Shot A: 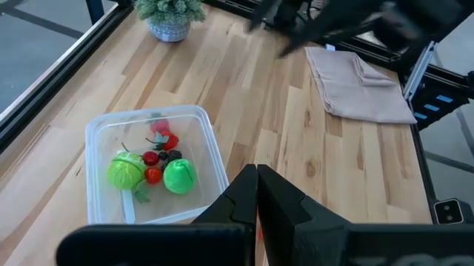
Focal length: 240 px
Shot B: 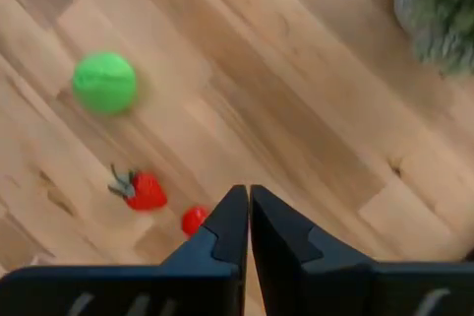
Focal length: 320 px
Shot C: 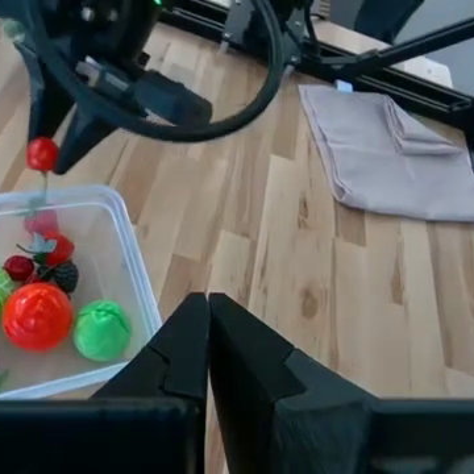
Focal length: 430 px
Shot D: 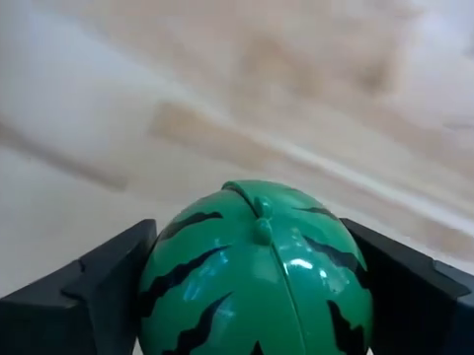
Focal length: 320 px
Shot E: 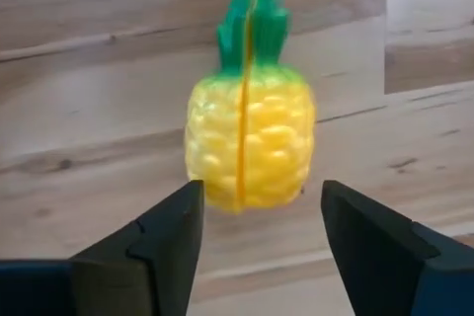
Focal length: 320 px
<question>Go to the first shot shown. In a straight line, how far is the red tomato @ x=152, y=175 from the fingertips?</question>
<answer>roughly 283 millimetres</answer>
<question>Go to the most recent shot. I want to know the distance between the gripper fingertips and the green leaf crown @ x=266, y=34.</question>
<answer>roughly 56 millimetres</answer>
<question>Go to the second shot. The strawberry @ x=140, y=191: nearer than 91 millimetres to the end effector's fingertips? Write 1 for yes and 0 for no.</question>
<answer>0</answer>
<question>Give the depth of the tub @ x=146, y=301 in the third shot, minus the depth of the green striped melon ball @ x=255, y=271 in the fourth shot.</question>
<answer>334 millimetres</answer>
